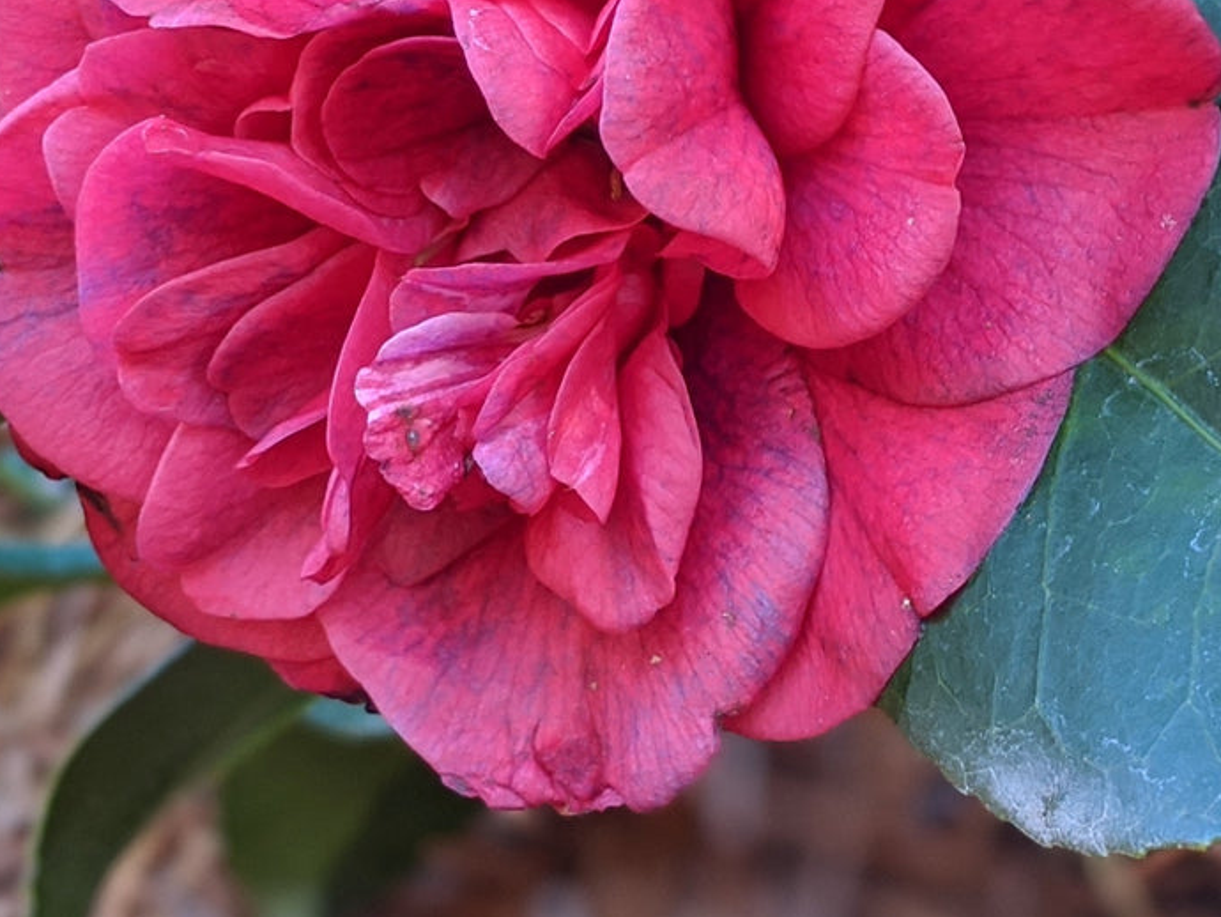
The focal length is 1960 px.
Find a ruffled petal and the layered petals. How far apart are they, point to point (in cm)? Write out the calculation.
Ruffled petal: pixel (577, 675), depth ≈ 14.8 cm
Layered petals: pixel (570, 174), depth ≈ 14.6 cm
Gap in the image plane ≈ 3.8 cm
Depth gap = 14.8 - 14.6 = 0.2 cm
Distance = sqrt(gap in the image plane^2 + depth gap^2) = sqrt(3.8^2 + 0.2^2) = 3.8 cm
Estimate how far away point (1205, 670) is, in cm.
13.7
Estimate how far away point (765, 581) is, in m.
0.144
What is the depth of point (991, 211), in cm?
14.5
